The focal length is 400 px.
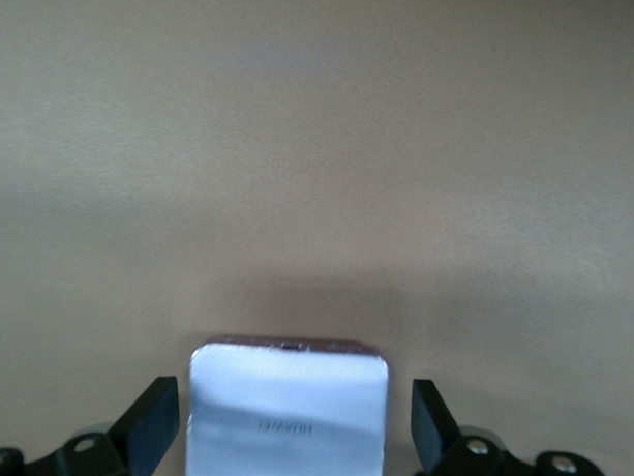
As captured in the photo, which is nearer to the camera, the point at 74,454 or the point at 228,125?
the point at 74,454

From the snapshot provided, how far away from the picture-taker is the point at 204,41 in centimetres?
16.1

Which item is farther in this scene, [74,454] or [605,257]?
[605,257]

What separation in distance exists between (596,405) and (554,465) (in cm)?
9.9

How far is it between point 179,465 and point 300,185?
127 millimetres

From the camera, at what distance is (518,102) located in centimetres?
16.3

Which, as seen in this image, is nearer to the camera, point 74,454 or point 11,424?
point 74,454

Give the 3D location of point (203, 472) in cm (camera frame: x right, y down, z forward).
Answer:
(-4.3, 8.9, 15.1)

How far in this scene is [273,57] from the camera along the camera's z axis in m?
0.162

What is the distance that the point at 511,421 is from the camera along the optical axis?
6.57 inches

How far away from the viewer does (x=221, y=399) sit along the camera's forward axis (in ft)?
0.496

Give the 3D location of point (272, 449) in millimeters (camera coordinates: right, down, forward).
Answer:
(-17, 81, 151)

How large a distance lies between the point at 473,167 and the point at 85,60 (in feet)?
0.532

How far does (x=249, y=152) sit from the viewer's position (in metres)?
0.163

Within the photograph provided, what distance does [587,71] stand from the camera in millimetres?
163

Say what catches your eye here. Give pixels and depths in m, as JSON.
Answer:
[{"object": "phone", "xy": [289, 418], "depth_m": 0.151}]

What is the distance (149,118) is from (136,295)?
72mm

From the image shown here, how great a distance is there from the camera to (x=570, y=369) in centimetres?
16.7
